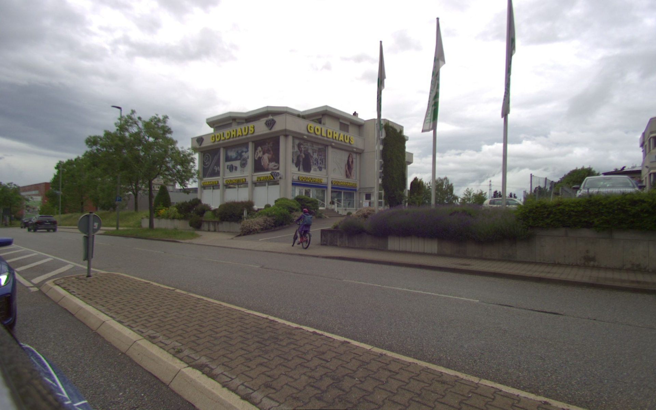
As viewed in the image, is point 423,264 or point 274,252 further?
point 274,252

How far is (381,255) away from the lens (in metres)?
12.3

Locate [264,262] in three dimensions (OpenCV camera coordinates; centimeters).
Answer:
(-189, 184, 1098)

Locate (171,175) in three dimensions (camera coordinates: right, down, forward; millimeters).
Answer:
(-11409, -2105, 25719)

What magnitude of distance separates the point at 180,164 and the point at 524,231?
24.0 metres

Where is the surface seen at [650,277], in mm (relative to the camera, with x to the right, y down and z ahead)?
(7520, 1639, 7818)

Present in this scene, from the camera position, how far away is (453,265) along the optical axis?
32.1ft

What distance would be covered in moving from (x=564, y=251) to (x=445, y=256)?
327 cm

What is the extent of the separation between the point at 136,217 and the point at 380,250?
43.0 metres

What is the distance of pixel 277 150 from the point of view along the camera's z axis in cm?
3386

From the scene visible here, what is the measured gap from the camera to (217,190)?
144 ft

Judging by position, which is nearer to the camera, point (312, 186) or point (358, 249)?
point (358, 249)

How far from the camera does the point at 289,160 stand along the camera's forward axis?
33029 millimetres

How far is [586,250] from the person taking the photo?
30.5 ft

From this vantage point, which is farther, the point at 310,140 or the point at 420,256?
the point at 310,140

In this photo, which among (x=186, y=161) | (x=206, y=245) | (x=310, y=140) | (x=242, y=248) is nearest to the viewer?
(x=242, y=248)

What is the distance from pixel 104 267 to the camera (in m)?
9.51

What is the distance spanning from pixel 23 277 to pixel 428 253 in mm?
11494

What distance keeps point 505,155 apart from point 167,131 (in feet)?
71.3

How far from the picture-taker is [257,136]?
34714mm

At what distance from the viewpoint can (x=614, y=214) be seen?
8.89 meters

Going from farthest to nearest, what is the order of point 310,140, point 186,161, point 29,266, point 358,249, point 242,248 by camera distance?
point 310,140 → point 186,161 → point 242,248 → point 358,249 → point 29,266

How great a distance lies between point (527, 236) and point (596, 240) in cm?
160
